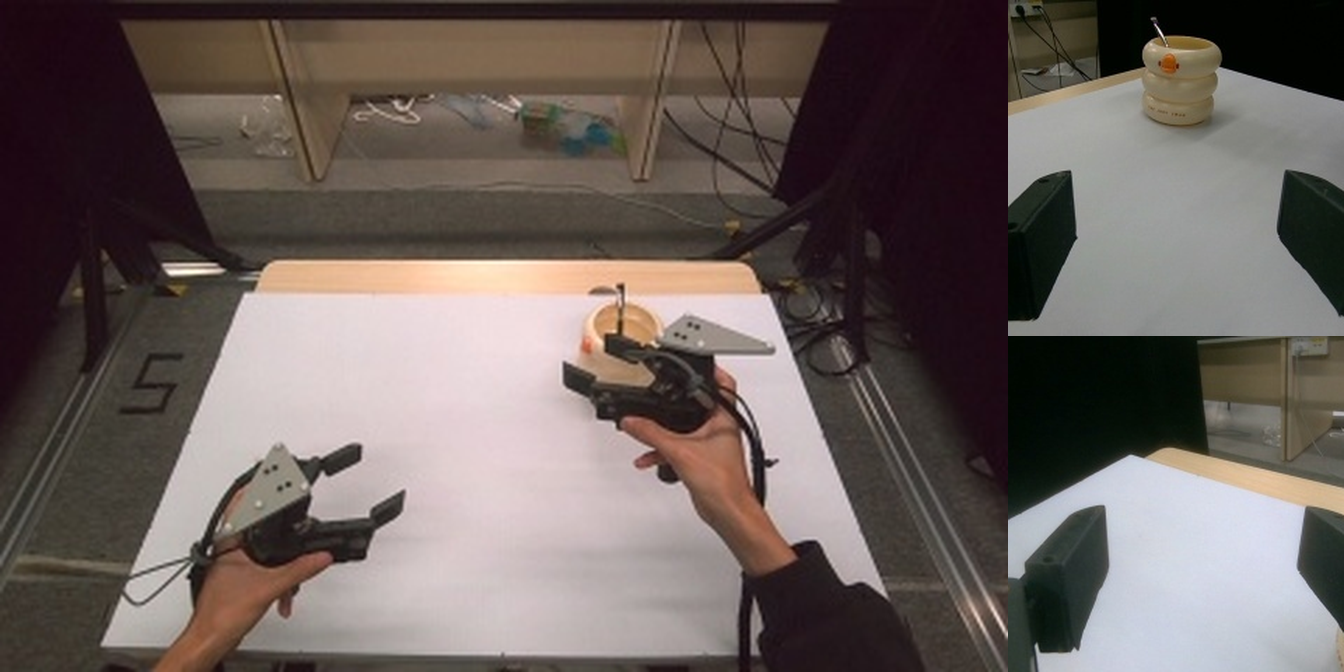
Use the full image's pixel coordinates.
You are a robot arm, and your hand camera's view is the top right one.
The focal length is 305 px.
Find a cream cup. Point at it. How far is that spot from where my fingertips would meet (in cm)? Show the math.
Where the fingertips would meet: at (1179, 188), depth ≈ 11.4 cm
Cream cup: at (1180, 81), depth ≈ 37.5 cm
Forward = object depth - fingertip depth = 37.5 - 11.4 = 26.1 cm
Right of the fingertips ≈ 2.4 cm
Down from the fingertips ≈ -11.4 cm
Distance = √(forward² + right² + down²) = √(26.1² + 2.4² + (-11.4)²) = 28.6 cm
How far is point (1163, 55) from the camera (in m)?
0.36
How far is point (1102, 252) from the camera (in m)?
0.24
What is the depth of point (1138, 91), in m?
0.52
